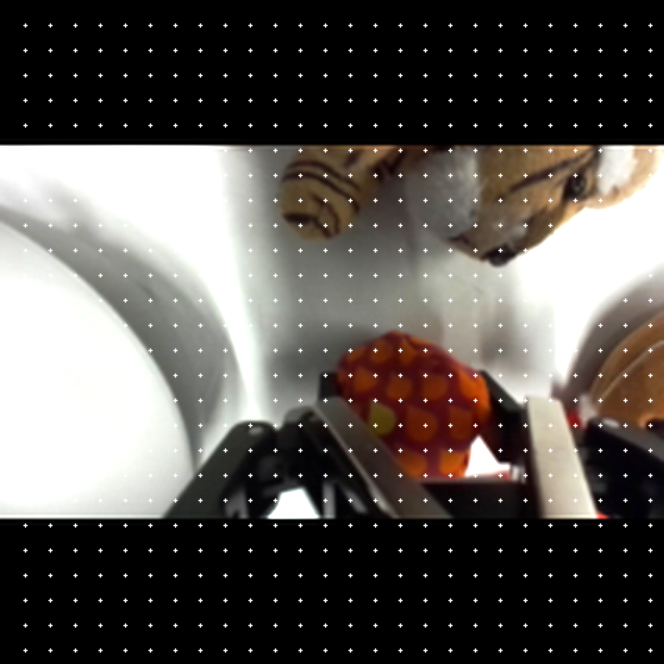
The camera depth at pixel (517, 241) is 11.4 cm.
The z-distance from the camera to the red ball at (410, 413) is 11.9 cm.
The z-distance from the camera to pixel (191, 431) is 12.2 cm.
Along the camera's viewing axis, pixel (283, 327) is 16.6 cm out.
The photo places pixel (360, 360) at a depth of 13.9 cm.
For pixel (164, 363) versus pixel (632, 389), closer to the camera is pixel (164, 363).
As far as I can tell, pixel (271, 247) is 15.5 cm from the camera.
